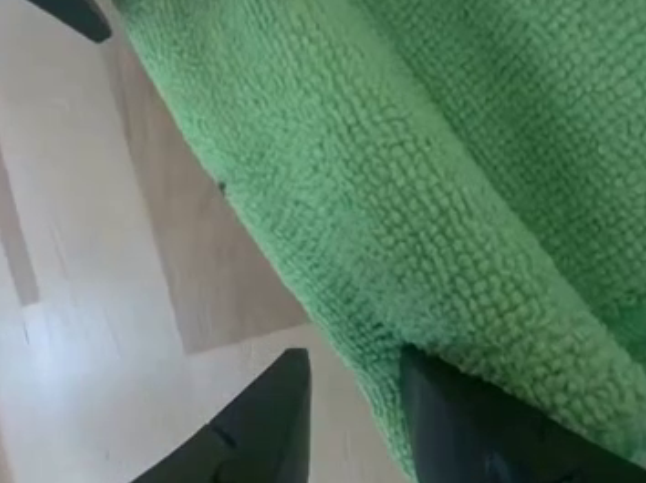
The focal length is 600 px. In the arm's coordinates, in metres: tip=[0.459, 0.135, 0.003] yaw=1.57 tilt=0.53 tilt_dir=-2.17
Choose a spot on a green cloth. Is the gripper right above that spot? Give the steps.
Green cloth: at (531, 130)
Spot straight below the gripper: (368, 361)
Offset right in the image ≈ 0.027 m
Offset up in the image ≈ 0.044 m
Image right, in the arm's axes = (cos(yaw), sin(yaw)) = (cos(1.57), sin(1.57)) = (0.001, 1.000)
Image up, in the arm's axes = (-sin(yaw), cos(yaw)) = (-1.000, 0.001)
Move = offset right * image right + offset up * image up = 0.027 * (0.001, 1.000) + 0.044 * (-1.000, 0.001) = (-0.044, 0.027) m
New position = tip + move = (0.459, 0.135) + (-0.044, 0.027) = (0.415, 0.162) m
Distance to move = sqrt((-0.044)^2 + 0.027^2) = 0.052 m
Lined up (within 0.02 m)? 0.052 >= 0.02, so no
